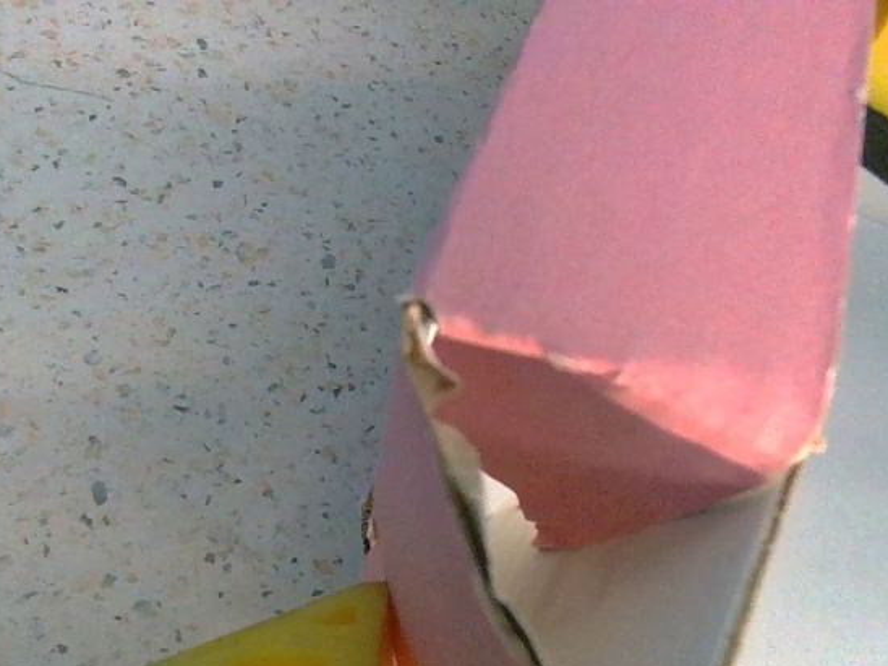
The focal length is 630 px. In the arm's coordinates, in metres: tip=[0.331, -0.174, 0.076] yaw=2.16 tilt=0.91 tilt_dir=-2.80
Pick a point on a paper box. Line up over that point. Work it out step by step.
Paper box: pixel (629, 287)
Where the gripper would land: (356, 632)
Error right in the picture ~ -0.002 m
Error up in the picture ~ 0.022 m
Picture right, in the arm's axes = (cos(yaw), sin(yaw)) = (cos(2.16), sin(2.16)) = (-0.556, 0.831)
Picture up, in the arm's axes = (-sin(yaw), cos(yaw)) = (-0.831, -0.556)
Move = error right * picture right + error up * picture up = -0.002 * (-0.556, 0.831) + 0.022 * (-0.831, -0.556) = (-0.017, -0.014) m
Target = tip + move = (0.331, -0.174) + (-0.017, -0.014) = (0.314, -0.188) m
Distance to move = sqrt((-0.017)**2 + (-0.014)**2) = 0.022 m
Lined up before the move (within 0.02 m)? 0.022 >= 0.02, so no
